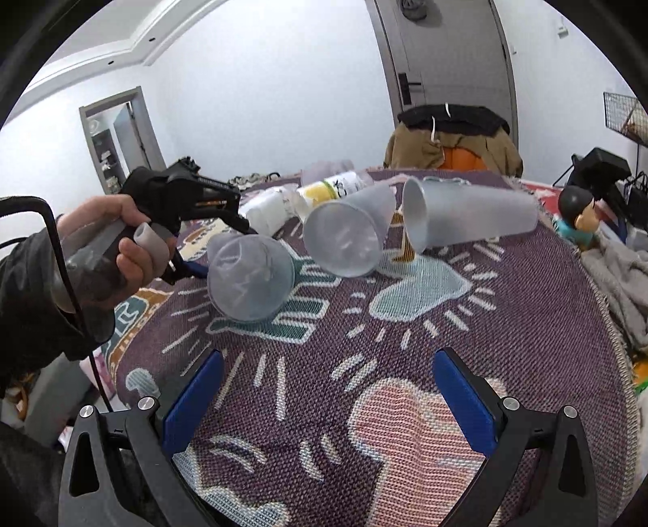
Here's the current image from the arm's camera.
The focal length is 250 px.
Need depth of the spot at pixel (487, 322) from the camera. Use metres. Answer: Approximately 0.177 metres.
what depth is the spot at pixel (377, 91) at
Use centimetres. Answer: Approximately 131.8 centimetres.
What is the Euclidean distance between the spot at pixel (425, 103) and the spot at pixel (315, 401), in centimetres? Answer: Approximately 178.3 centimetres.
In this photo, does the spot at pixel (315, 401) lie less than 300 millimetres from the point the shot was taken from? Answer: Yes.
